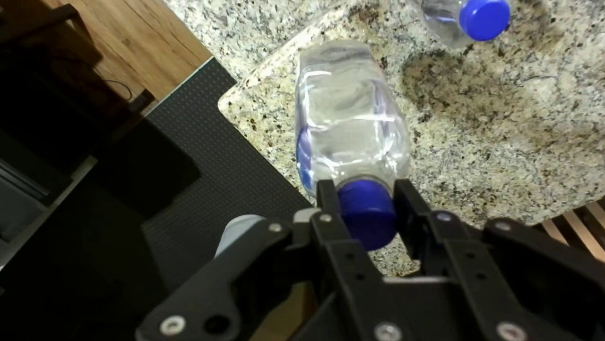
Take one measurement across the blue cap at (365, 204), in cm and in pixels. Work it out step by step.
True size ≈ 3.3 cm
Opposite edges: (356, 180), (381, 247)
Size in the image = √((381 − 356)² + (247 − 180)²) = 72 px
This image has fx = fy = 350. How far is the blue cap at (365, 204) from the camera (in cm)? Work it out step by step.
Depth = focal length × true size ÷ size in the image = 350 × 3.3 ÷ 72 = 16.0 cm
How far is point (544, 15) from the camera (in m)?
0.408
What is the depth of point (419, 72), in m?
0.455
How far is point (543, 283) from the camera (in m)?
0.108
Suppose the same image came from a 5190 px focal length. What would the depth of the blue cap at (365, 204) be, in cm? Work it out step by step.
Depth = focal length × true size ÷ size in the image = 5190 × 3.3 ÷ 72 = 237.9 cm
